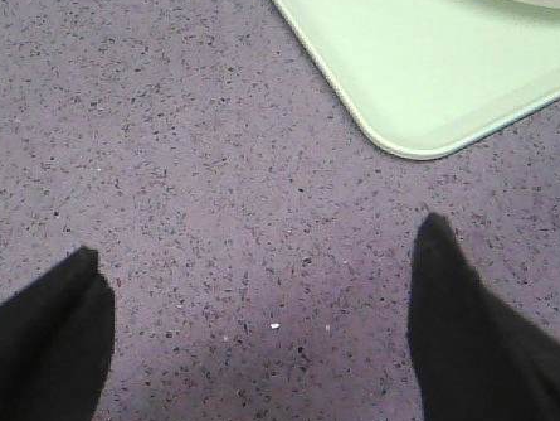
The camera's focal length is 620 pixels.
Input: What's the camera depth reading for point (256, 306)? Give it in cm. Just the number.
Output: 29.4
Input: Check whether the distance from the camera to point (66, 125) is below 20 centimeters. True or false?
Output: False.
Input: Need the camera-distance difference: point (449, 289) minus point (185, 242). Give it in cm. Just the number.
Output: -20.2
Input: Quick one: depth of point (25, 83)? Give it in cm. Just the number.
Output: 34.5
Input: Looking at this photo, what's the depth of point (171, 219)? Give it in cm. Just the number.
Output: 31.1
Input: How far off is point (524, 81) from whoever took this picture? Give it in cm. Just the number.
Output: 34.0
